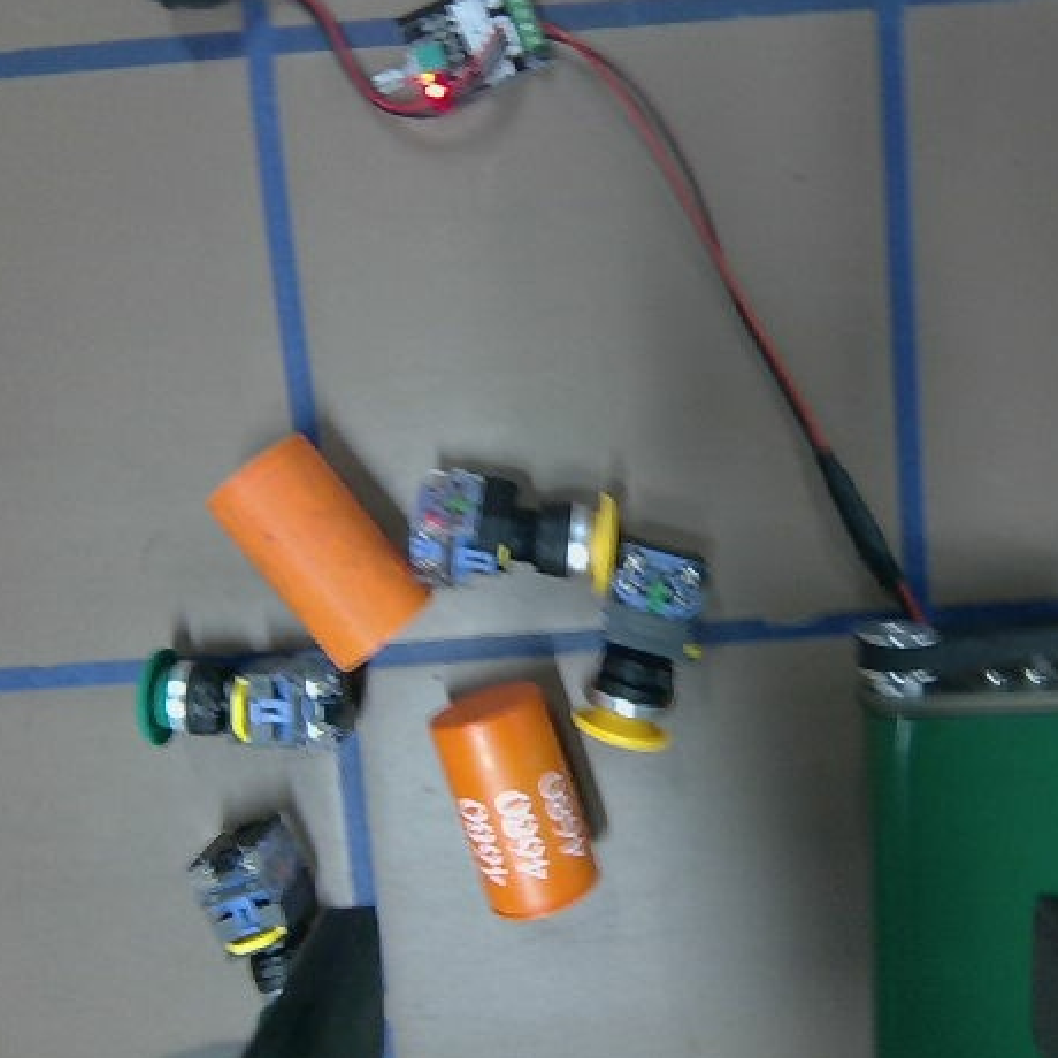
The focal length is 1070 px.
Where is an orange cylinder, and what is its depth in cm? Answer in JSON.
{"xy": [284, 504], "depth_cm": 38.8}
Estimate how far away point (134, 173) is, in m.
0.411
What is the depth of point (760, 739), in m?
0.444
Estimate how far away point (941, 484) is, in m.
0.427
